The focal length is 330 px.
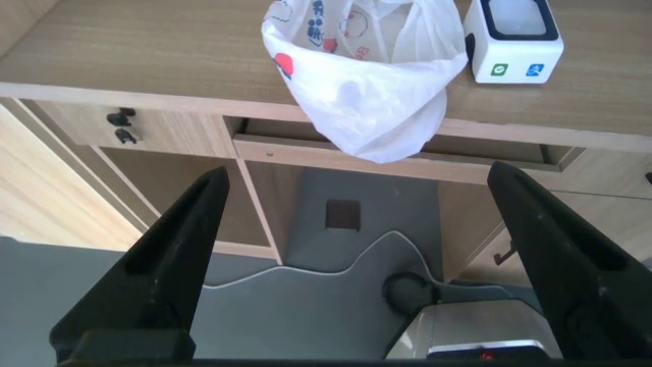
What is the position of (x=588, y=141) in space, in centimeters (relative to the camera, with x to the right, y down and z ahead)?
(32.7, -6.4, 41.5)

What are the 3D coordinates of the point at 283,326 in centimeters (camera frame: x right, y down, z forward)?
(-12.0, 38.1, 94.7)

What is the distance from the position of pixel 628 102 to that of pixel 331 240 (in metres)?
0.80

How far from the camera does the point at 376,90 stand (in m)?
0.35

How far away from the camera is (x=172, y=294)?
8.8 cm

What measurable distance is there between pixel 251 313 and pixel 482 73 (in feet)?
2.78

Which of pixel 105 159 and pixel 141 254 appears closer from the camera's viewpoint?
pixel 141 254

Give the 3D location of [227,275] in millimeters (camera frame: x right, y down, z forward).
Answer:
(-302, 257, 1026)

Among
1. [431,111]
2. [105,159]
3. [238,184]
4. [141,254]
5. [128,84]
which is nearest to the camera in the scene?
[141,254]

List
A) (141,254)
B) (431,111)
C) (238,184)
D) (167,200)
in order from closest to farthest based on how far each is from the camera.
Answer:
(141,254) → (431,111) → (167,200) → (238,184)

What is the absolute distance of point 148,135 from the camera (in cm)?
53.1

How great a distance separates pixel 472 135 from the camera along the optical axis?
430 millimetres

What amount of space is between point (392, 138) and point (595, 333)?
0.32m

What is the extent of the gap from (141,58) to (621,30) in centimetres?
72.8

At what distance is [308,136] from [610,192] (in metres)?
0.48

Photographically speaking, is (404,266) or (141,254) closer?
(141,254)

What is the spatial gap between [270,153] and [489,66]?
33.3 centimetres

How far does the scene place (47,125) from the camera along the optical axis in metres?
0.55

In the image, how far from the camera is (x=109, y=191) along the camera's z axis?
0.72m

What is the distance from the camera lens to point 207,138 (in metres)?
0.52

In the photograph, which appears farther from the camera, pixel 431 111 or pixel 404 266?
pixel 404 266

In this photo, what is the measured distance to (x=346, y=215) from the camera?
1.13 metres

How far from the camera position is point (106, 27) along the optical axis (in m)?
0.52
